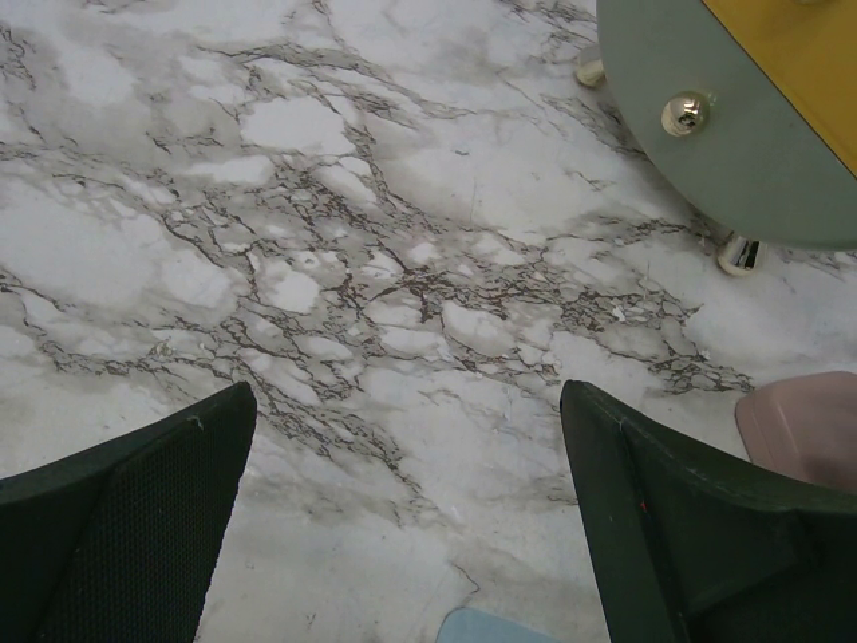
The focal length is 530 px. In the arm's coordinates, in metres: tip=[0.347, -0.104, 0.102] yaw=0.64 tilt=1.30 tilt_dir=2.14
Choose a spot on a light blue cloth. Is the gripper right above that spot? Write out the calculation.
Light blue cloth: at (474, 622)
Spot straight below the gripper: (367, 451)
Error right in the image ≈ 0.047 m
Error up in the image ≈ -0.067 m
Image right, in the arm's axes = (cos(yaw), sin(yaw)) = (cos(0.64), sin(0.64)) = (0.802, 0.597)
Image up, in the arm's axes = (-sin(yaw), cos(yaw)) = (-0.597, 0.802)
Move = error right * image right + error up * image up = 0.047 * (0.802, 0.597) + (-0.067) * (-0.597, 0.802) = (0.078, -0.026) m
New position = tip + move = (0.347, -0.104) + (0.078, -0.026) = (0.425, -0.130) m
Length of the move = sqrt(0.078^2 + (-0.026)^2) = 0.082 m
Lined up (within 0.02 m)? 0.082 >= 0.02, so no
